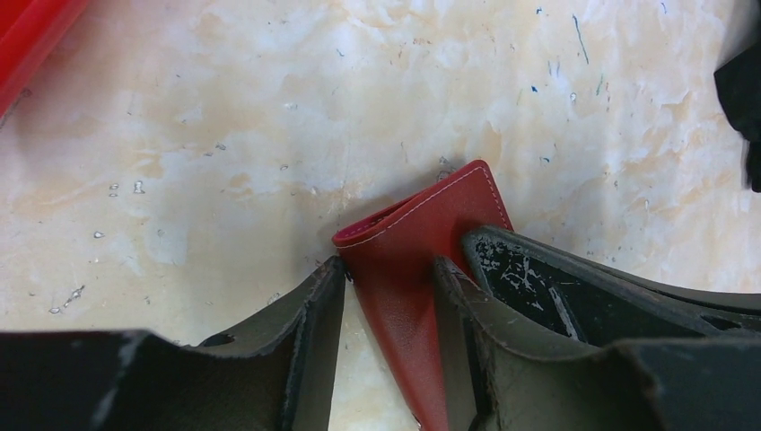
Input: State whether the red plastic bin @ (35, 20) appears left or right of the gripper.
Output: Left.
